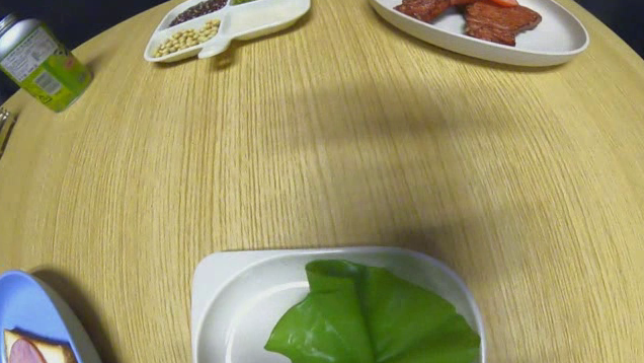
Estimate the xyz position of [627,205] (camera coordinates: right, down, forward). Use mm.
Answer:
(191, 3, 146)

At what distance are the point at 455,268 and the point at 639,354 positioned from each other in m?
0.141

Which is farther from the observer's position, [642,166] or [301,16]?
[301,16]

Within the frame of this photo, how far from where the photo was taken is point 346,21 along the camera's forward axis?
0.256m

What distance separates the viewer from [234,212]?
7.20 inches

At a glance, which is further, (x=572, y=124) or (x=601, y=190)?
(x=572, y=124)

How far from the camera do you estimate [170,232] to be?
0.184m

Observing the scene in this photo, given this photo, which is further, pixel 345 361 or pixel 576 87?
pixel 576 87

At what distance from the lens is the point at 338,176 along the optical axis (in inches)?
7.19

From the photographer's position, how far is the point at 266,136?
0.204 metres

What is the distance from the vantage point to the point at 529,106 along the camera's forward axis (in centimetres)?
18.8

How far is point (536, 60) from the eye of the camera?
0.617 ft

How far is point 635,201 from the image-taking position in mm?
146

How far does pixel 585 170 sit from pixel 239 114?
8.92 inches

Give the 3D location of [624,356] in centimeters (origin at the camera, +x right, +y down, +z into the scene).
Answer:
(17.2, 10.2, 10.3)

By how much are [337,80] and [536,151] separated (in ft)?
0.449

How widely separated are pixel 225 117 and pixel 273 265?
12.4 cm

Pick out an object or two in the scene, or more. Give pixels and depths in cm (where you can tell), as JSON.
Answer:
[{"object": "wooden table", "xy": [421, 161], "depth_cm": 17.9}, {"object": "blue plate", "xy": [16, 309]}, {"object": "green can", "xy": [42, 62]}, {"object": "white tray", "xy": [239, 334], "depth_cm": 14.3}]
